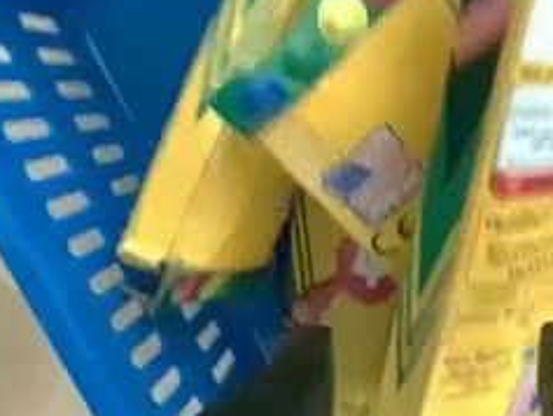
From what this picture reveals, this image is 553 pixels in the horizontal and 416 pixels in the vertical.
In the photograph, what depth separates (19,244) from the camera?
119mm

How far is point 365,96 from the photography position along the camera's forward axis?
4.37 inches

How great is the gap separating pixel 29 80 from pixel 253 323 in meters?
0.068

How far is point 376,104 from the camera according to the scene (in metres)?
0.112

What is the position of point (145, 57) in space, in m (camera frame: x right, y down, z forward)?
(-0.027, -0.032, 0.169)

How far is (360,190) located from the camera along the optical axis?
0.116 meters

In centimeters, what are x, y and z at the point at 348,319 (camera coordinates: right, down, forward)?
(1.4, 2.1, 14.5)

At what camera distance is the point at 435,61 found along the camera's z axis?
0.112m

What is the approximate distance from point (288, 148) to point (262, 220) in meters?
0.027

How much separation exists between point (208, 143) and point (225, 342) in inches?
2.11

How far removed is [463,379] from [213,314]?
0.197ft

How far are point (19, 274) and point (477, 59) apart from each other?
2.93 inches

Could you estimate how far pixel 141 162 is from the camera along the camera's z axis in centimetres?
16.5

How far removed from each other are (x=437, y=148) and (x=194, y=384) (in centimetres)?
6.5

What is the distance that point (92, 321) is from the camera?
0.125m

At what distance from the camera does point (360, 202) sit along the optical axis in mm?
117

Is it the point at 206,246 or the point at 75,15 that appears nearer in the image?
the point at 206,246

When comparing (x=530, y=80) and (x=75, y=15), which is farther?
(x=75, y=15)

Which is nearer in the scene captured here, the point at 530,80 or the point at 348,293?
the point at 530,80

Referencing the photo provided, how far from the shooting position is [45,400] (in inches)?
7.31

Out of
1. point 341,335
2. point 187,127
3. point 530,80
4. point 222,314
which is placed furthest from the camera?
point 222,314

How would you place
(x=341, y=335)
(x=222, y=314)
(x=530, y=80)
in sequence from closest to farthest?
(x=530, y=80) < (x=341, y=335) < (x=222, y=314)

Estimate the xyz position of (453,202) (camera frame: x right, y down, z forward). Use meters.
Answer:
(0.026, -0.001, 0.110)
